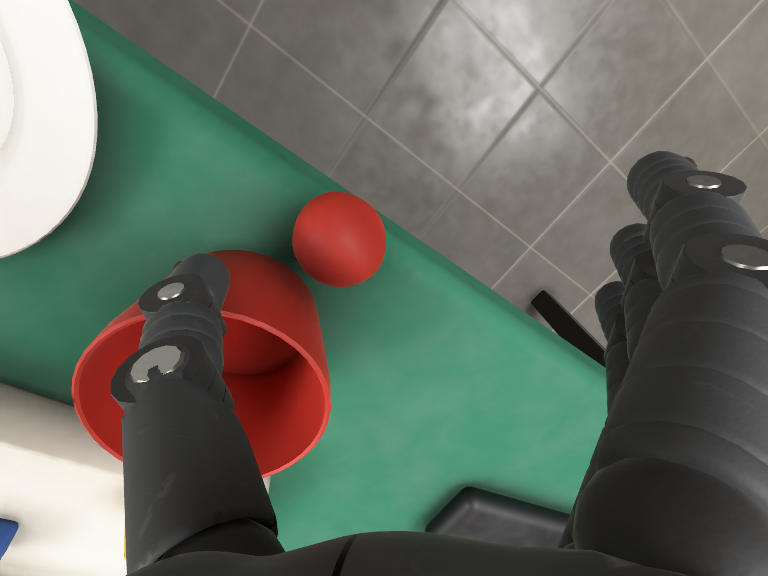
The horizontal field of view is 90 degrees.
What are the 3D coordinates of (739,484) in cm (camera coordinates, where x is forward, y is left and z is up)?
(3.8, -3.5, -1.9)

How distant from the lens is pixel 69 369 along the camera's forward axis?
247mm

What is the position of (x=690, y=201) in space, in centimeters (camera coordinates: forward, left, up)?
(8.3, -6.6, 1.9)

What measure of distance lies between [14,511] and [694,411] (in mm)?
441

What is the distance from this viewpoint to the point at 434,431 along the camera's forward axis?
31.8 centimetres

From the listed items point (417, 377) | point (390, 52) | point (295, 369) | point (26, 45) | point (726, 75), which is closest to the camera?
point (26, 45)

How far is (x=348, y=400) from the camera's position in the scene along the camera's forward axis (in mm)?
290

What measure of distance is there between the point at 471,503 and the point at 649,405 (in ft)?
1.14

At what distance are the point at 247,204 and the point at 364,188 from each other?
81.4 cm

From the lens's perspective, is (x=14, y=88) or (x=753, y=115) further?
(x=753, y=115)

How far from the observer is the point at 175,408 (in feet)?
0.26

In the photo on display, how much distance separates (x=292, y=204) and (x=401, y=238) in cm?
7.2

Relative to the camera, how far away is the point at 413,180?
1.00 m

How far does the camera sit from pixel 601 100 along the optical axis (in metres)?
0.96

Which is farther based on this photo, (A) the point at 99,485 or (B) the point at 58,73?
(A) the point at 99,485

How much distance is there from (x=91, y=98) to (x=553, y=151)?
3.465 ft

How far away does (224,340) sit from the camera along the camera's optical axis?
0.25 metres

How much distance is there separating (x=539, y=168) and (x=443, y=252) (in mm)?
337

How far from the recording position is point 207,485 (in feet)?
0.21

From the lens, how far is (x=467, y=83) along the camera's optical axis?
0.90 m

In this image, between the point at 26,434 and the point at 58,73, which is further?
the point at 26,434

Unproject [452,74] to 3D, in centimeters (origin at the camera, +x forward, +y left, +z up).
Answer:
(89.1, -15.9, 49.6)

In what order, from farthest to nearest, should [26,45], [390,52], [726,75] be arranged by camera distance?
[726,75], [390,52], [26,45]
